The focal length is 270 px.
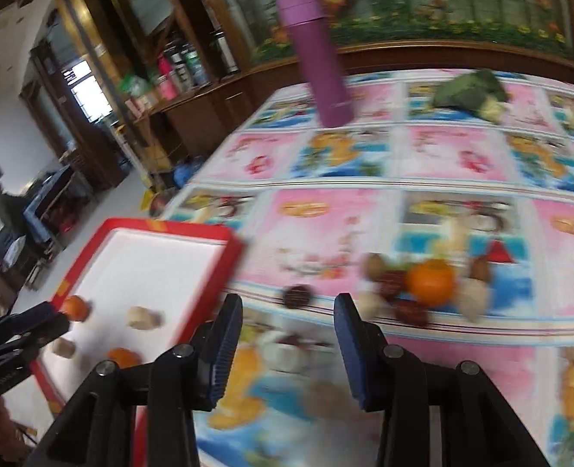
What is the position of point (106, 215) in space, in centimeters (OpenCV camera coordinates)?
(-208.3, -20.6, 255.4)

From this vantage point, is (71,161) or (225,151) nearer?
(225,151)

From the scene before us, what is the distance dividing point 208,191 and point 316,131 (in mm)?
192

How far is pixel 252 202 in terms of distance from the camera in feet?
1.06

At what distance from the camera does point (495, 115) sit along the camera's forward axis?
0.868 feet

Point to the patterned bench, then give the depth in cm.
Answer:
(441,156), 26.6 cm

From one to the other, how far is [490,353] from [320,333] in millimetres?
125

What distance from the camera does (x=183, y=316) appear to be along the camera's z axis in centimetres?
22.5

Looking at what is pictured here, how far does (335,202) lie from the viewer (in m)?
0.27

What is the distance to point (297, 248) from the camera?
24.7 cm

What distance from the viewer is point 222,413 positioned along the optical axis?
158 millimetres

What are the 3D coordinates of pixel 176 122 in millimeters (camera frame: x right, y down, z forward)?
(-714, -717, 1514)

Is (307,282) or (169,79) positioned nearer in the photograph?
(307,282)

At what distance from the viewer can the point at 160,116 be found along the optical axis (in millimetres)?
1724

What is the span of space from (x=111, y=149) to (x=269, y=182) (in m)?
3.88

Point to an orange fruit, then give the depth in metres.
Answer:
(430, 281), 0.152 metres

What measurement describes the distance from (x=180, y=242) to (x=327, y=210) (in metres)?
0.17

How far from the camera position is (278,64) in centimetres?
115.2

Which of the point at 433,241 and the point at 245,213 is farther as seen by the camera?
the point at 245,213
